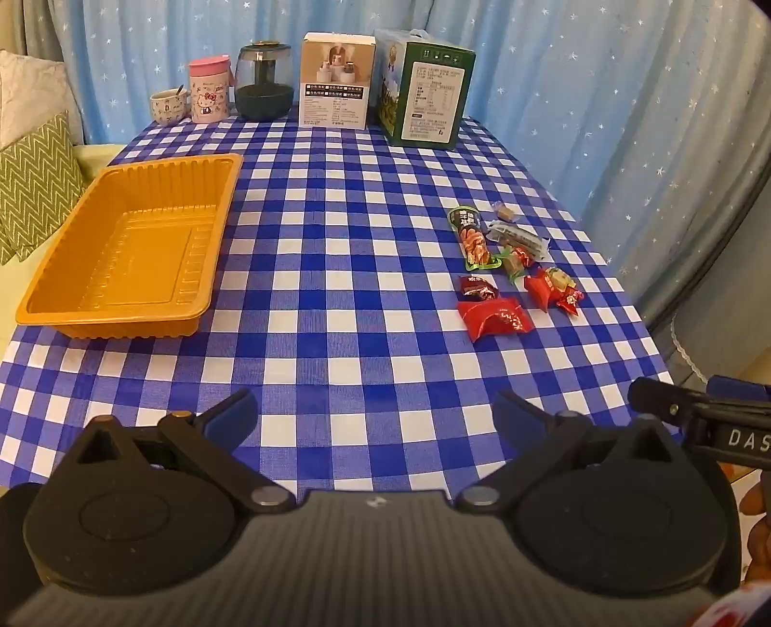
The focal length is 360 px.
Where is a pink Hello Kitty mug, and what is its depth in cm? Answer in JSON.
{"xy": [210, 74], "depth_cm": 57.0}
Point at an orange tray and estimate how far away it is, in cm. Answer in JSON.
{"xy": [129, 264], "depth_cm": 35.6}
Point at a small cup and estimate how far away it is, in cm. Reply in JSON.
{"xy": [169, 105], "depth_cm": 59.7}
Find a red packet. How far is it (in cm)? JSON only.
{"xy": [496, 316], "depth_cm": 34.3}
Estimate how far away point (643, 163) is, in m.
0.812
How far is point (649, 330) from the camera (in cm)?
118.2
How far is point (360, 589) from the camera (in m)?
0.037
